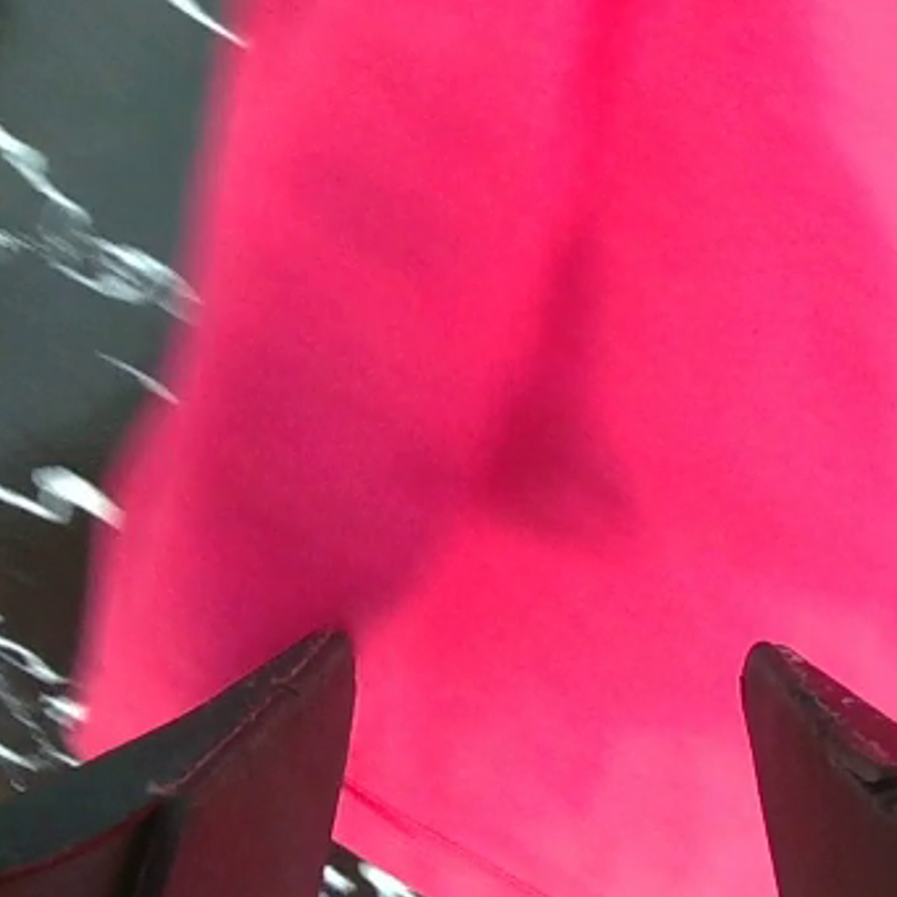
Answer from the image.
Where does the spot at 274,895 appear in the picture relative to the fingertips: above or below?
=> In the picture, the spot at 274,895 is below the fingertips.
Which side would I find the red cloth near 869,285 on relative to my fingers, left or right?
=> Hmm, right.
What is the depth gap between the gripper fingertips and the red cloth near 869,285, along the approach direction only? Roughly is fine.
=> Approx. 0.04 meters.
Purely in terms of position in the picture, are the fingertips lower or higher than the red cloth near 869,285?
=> In the picture, the fingertips appear lower than the red cloth near 869,285.
